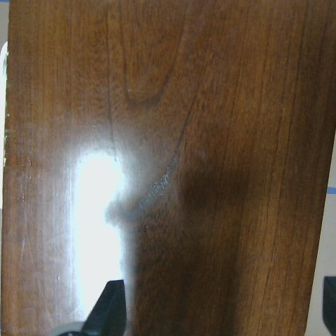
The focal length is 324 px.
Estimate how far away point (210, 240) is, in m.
0.263
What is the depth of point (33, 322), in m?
0.265
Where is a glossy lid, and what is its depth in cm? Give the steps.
Position in the image: (181, 161)
Endpoints: (4, 168), (329, 168)
Size in the image = 329 − 4 = 325 px
Actual size ≈ 25.5 cm
Distance = focal length × actual size / size in the image = 324 × 25.5 / 325 = 25.4 cm
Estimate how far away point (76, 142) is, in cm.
25.1
